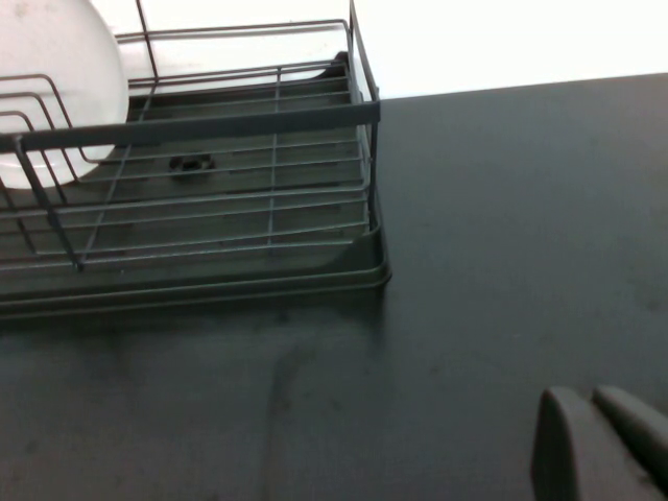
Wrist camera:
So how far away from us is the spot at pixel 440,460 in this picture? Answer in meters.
0.323 meters
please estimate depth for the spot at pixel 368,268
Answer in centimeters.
42.2 centimeters
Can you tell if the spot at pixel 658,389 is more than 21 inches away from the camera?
nope
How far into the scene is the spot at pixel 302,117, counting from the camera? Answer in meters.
0.340 meters
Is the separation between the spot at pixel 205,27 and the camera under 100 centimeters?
yep
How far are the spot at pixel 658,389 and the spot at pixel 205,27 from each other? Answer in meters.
0.505 meters
